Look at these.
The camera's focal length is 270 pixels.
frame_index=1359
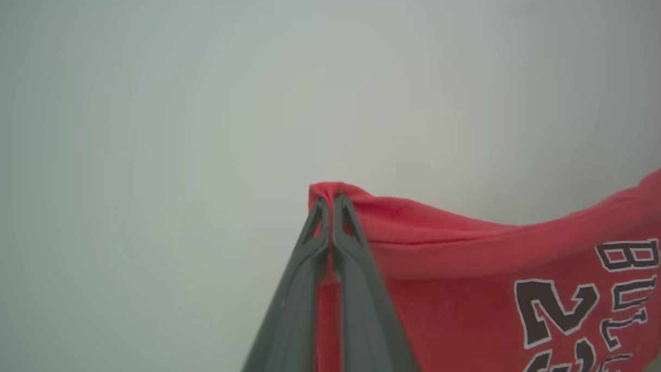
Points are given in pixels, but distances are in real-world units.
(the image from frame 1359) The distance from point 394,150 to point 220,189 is 286 millimeters.
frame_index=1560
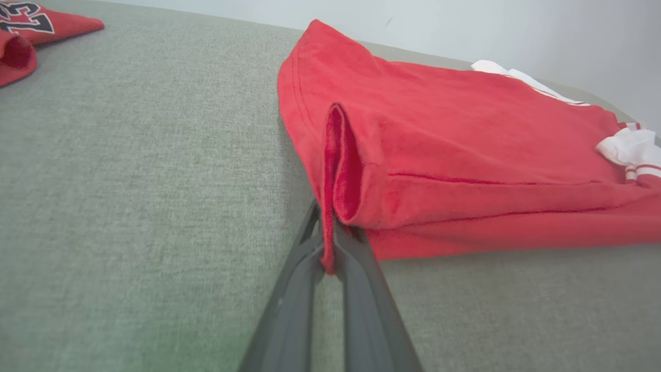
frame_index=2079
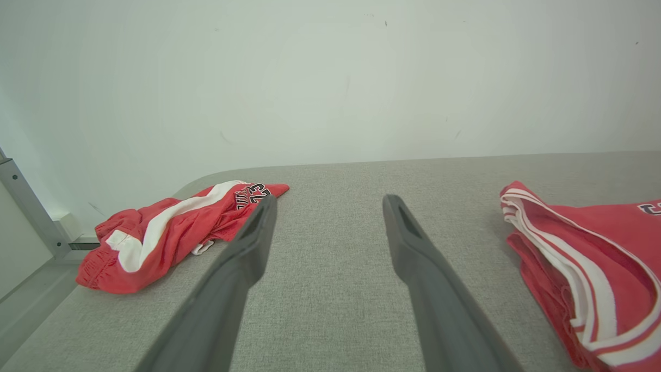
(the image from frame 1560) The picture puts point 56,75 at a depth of 163 millimeters.
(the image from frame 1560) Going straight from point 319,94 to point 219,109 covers 74 millimeters.
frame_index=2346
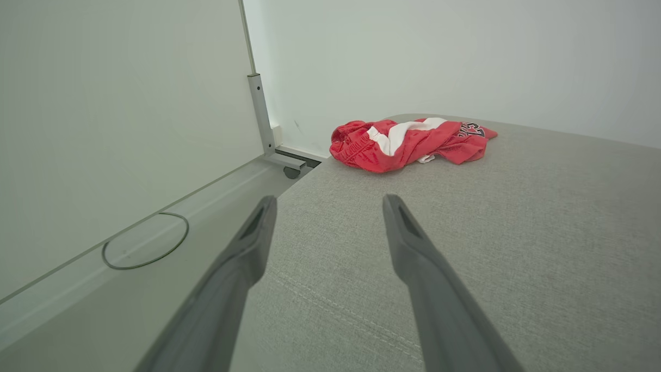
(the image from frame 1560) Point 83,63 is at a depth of 178 millimeters.
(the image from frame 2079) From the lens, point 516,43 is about 563 millimeters away.
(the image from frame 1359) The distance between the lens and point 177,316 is 352 millimeters.
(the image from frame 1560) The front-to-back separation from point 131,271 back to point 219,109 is 68 millimeters.
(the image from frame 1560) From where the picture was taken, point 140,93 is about 166 millimeters away.
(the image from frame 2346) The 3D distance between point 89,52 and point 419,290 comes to 812 millimeters.
